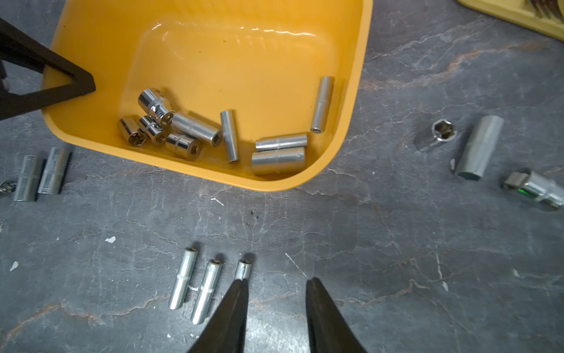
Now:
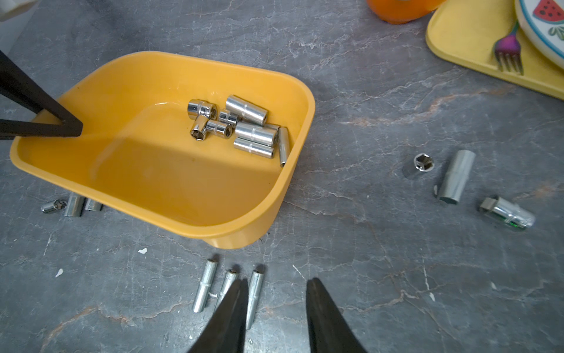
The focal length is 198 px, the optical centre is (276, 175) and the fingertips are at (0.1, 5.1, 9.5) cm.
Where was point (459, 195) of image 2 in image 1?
[483, 169]
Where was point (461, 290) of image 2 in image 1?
[479, 279]
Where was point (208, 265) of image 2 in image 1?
[186, 255]
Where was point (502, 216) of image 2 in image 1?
[533, 193]
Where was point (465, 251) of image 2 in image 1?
[485, 234]
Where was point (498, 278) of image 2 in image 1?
[522, 264]
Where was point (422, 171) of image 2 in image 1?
[441, 141]
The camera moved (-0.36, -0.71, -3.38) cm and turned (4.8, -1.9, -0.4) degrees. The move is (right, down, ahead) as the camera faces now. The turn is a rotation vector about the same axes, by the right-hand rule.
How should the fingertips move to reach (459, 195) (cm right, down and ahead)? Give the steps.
Match in image 1: (483, 169)
Lens distortion: small
With the camera's turn undone = (483, 169) rotated by (-4.8, 1.9, 0.4) degrees = (498, 187)
Disparity in x = 498 - 459 = 39 px
Pixels from centre = 498 - 276 = 222 px
Depth = (focal length * move right - pixels from centre * move ahead) / disparity = (198 * (-0.36) - 222 * (-3.38)) / 39 = (-71.28 - (-750.36)) / 39 = 679.08 / 39 = 17.4 cm
Right of the camera: about 16.2 cm
Down from the camera: about 1.6 cm
From the fingertips = (right, down, depth) - fingertips = (16.2, 1.6, 17.4) - (0.1, 5.1, 9.5) = (16.1, -3.5, 7.9) cm
If I closed now, would that point be between the fingertips? no
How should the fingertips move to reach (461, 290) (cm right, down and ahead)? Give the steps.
Match in image 1: (479, 279)
Lens distortion: small
With the camera's turn undone = (479, 279) rotated by (-4.8, 1.9, 0.4) degrees = (503, 307)
Disparity in x = 503 - 461 = 42 px
Pixels from centre = 503 - 276 = 227 px
Depth = (focal length * move right - pixels from centre * move ahead) / disparity = (198 * (-0.36) - 227 * (-3.38)) / 42 = (-71.28 - (-767.26)) / 42 = 695.98 / 42 = 16.6 cm
Right of the camera: about 15.7 cm
Down from the camera: about 9.0 cm
From the fingertips = (right, down, depth) - fingertips = (15.7, 9.0, 16.6) - (0.1, 5.1, 9.5) = (15.6, 3.9, 7.1) cm
If I closed now, would that point be between the fingertips? no
